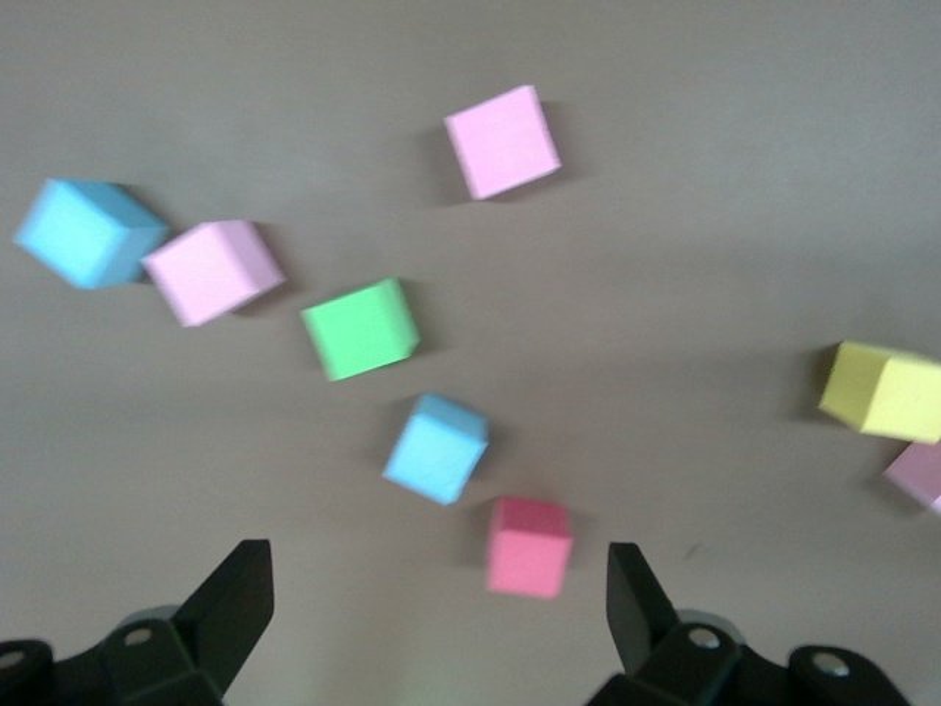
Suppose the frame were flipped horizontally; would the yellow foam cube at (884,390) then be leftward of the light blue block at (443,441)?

Yes.

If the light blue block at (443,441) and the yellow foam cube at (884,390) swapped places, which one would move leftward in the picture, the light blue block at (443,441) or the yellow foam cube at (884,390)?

The yellow foam cube.

